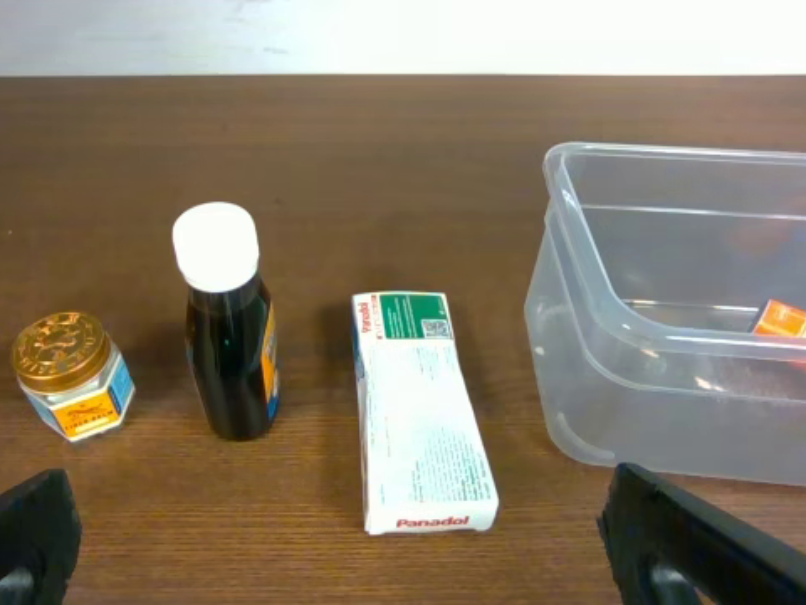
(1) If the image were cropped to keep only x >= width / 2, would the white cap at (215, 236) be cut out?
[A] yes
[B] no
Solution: [A] yes
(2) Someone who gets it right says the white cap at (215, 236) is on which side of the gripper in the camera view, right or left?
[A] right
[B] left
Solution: [B] left
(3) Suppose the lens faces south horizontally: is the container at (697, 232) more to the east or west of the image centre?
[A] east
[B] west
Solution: [B] west
